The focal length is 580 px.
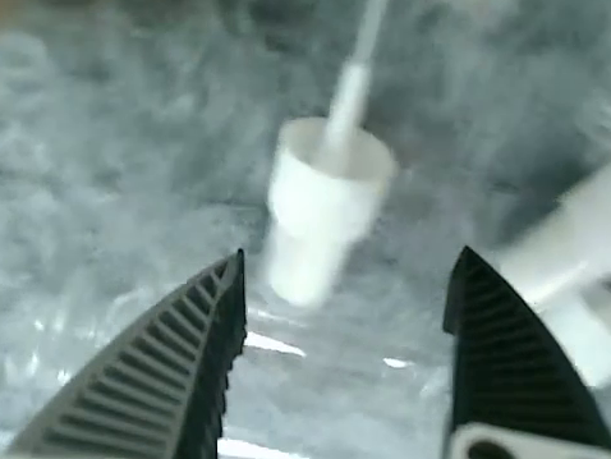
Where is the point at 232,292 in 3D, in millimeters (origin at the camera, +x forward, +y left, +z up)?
(120, 15, -13)

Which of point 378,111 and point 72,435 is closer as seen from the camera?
point 72,435

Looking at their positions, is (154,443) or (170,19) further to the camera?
(170,19)

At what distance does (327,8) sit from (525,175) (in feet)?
0.217

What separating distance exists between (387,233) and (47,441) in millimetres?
95

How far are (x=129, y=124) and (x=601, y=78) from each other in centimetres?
10.7

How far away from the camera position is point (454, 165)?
0.464 feet

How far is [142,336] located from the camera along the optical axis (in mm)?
102

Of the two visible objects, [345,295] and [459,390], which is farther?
[345,295]

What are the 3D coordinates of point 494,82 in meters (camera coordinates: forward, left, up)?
(0.128, -0.042, 0.033)

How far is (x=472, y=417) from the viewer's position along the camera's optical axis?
3.17 inches

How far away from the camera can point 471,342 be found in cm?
9.6

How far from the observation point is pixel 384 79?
0.125m

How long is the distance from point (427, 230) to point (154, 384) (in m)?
0.086

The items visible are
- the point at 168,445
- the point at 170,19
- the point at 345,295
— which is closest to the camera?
the point at 168,445

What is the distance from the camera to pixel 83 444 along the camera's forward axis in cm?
8.4

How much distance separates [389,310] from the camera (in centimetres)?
17.3

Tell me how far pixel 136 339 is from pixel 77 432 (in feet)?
0.063

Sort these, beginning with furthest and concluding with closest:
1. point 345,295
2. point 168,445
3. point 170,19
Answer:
point 345,295
point 170,19
point 168,445

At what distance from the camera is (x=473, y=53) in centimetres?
12.1

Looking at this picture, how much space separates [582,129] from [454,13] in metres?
0.046

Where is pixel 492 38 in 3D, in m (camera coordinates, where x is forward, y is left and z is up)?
(0.121, -0.039, 0.040)

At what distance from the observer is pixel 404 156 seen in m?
0.139
